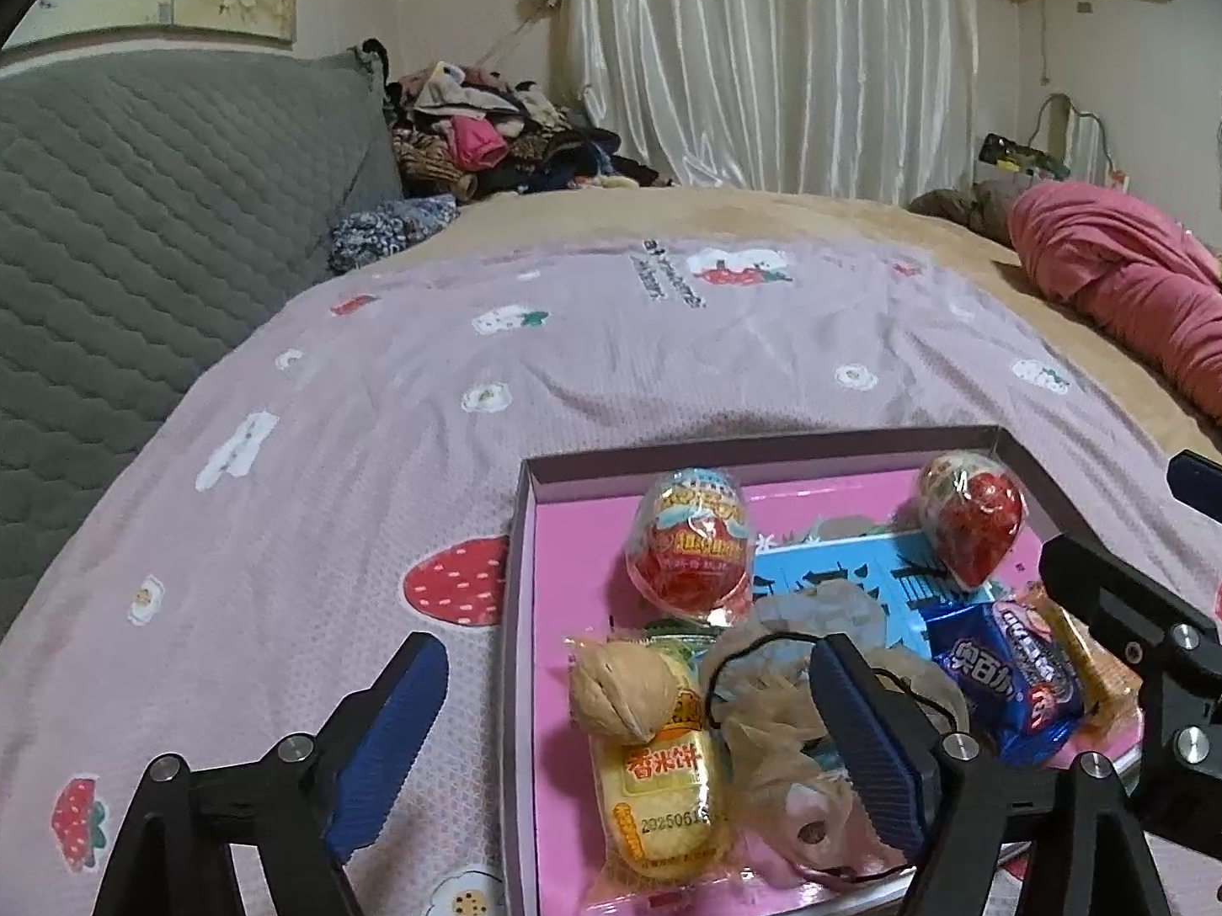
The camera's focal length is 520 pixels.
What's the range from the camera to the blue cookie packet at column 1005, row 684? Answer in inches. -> I'd say 5.5 inches.
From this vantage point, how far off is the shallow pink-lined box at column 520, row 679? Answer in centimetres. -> Depth: 18.8 centimetres.
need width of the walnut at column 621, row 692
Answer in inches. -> Probably around 1.3 inches.
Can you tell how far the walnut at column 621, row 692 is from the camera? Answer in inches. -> I'd estimate 5.7 inches.
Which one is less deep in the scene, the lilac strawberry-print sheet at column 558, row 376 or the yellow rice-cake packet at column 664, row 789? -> That's the yellow rice-cake packet.
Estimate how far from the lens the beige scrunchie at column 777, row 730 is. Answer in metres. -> Estimated at 0.141 metres.
